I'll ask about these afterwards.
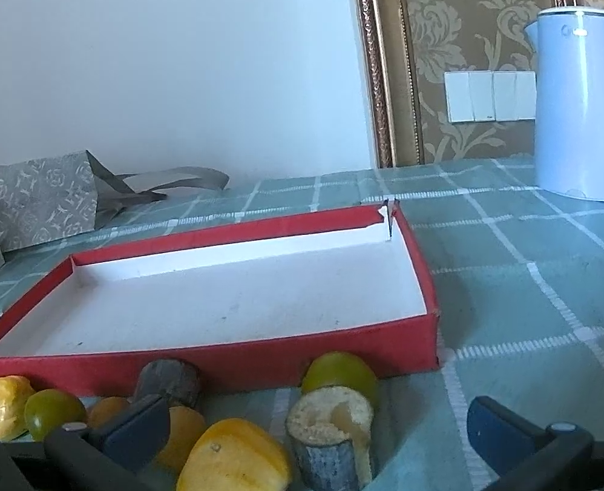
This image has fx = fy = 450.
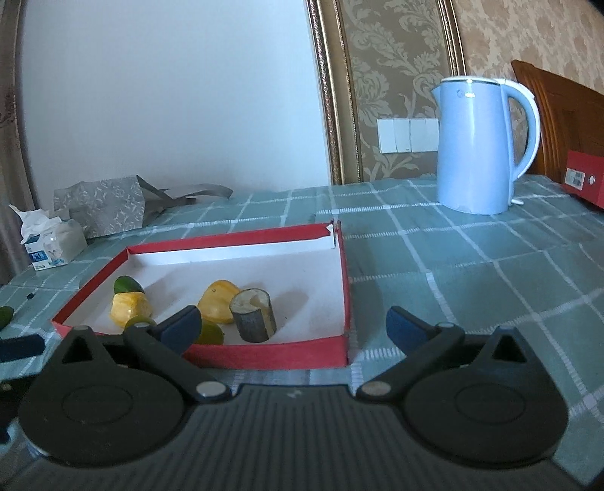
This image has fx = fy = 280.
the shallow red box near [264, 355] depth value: 0.187 meters
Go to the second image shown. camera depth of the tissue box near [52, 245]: 0.423 meters
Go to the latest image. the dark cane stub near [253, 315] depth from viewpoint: 0.217 meters
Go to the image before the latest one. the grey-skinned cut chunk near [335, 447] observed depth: 0.151 meters
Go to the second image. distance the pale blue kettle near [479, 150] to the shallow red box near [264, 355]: 0.443 meters
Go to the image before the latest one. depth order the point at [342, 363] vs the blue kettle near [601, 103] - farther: the blue kettle near [601, 103]
